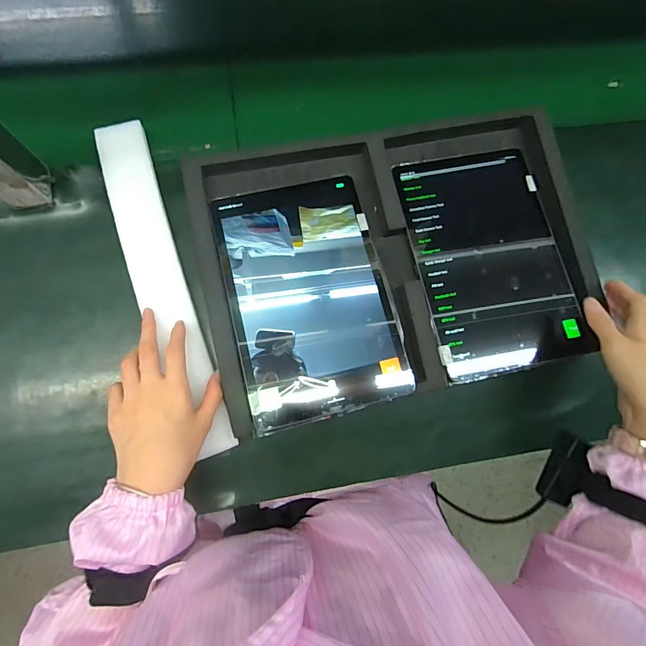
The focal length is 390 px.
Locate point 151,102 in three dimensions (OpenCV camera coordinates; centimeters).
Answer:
(-20.3, -26.3, 44.9)

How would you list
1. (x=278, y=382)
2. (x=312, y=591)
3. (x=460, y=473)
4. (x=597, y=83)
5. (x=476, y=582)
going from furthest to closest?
(x=460, y=473) → (x=597, y=83) → (x=278, y=382) → (x=312, y=591) → (x=476, y=582)

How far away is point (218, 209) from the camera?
42.1 centimetres

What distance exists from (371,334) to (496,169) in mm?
252

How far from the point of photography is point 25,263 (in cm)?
41.4

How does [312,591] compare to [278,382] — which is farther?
[278,382]

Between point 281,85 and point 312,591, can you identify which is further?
point 281,85

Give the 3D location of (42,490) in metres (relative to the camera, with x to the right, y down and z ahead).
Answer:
(-0.282, 0.167, 0.387)

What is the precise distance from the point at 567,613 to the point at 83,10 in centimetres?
76.3

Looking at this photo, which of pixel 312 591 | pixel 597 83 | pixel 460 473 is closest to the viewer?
pixel 312 591

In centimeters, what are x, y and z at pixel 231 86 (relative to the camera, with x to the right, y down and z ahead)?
(-11.2, -29.3, 46.9)

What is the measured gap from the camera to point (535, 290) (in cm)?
43.2

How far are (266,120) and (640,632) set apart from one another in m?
0.54

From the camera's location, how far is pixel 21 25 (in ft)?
1.46

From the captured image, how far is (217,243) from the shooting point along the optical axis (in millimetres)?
409

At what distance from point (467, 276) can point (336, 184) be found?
18.1 cm

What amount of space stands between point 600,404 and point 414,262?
0.861 ft

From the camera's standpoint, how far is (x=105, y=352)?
0.40m

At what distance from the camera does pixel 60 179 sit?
415 millimetres

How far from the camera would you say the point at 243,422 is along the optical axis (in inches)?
15.11

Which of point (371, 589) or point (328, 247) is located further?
point (328, 247)

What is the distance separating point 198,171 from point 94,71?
191 mm

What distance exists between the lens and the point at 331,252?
0.43 metres
